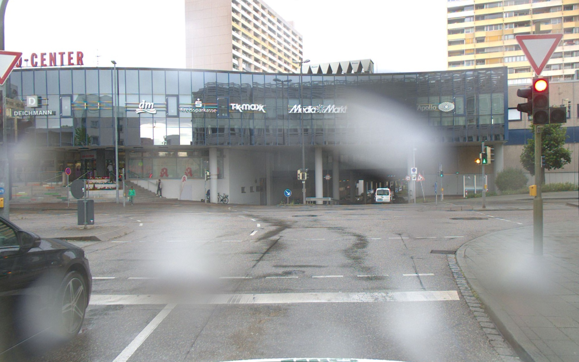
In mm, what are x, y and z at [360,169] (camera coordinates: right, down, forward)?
(9555, -1105, 70144)

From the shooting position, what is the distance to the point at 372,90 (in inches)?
1975

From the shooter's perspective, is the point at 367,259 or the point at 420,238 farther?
the point at 420,238

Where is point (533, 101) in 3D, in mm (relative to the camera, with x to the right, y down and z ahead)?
(26432, -8092, 53869)

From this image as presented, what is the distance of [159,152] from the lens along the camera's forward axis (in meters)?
50.9

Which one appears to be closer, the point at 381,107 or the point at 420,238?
the point at 420,238

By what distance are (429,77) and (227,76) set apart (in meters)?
20.5

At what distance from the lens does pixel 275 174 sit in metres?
66.9

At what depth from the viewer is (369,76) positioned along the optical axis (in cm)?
5014

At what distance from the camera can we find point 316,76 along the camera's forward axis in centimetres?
4966

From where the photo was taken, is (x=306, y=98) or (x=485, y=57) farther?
(x=306, y=98)

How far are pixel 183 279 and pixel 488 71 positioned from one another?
21.6 ft

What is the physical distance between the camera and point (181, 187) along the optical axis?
47417mm

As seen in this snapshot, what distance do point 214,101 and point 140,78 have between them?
25.7 ft

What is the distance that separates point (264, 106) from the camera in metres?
48.6

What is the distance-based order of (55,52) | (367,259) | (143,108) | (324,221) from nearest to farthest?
(367,259) < (55,52) < (324,221) < (143,108)

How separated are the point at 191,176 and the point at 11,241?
4872cm

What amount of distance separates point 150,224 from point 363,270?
12.1 meters

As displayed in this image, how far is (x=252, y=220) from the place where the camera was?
19.5 m

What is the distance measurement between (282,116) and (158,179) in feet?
49.6

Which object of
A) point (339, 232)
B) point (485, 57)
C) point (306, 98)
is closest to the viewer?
point (485, 57)

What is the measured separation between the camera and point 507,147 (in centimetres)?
5478

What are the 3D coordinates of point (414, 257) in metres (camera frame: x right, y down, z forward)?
(2.19, 1.38, 8.85)
